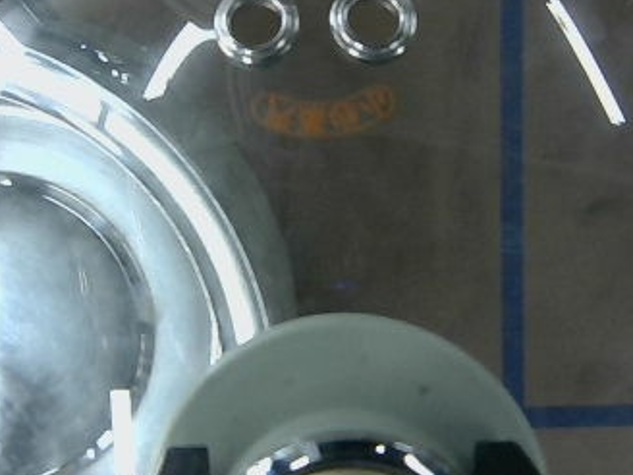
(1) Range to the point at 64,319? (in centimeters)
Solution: 25.7 cm
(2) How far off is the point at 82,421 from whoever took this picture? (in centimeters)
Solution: 27.3 cm
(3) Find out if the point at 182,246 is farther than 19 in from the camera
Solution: Nope
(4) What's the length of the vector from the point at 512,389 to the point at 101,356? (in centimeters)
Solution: 20.4 cm
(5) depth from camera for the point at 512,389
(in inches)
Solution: 15.9 in
